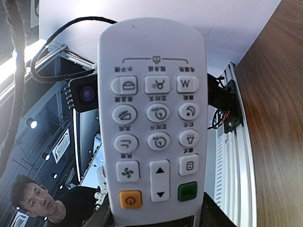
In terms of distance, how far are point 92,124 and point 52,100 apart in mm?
1159

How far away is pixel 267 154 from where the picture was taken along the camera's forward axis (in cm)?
26.0

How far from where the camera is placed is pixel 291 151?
0.678 ft

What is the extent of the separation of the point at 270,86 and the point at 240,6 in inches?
12.59

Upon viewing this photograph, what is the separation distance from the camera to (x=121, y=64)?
0.201ft

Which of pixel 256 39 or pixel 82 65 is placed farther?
pixel 82 65

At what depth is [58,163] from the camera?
161.19 inches

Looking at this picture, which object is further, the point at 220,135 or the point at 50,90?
the point at 50,90

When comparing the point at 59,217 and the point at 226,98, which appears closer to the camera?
the point at 226,98

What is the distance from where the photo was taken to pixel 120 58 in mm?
61

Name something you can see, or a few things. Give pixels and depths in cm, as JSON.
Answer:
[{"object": "orange button", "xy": [130, 199], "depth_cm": 6.7}, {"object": "green button", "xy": [187, 191], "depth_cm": 7.0}]

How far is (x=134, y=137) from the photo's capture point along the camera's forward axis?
0.06 m

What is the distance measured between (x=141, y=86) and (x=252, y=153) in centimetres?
33.6

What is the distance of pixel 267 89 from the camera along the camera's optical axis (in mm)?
330

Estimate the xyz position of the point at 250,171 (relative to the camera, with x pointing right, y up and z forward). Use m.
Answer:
(0.196, -0.116, 0.287)

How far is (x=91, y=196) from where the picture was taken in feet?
2.99

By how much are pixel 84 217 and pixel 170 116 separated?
993 millimetres

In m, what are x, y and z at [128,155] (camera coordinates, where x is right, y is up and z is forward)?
(-0.009, -0.016, 0.065)
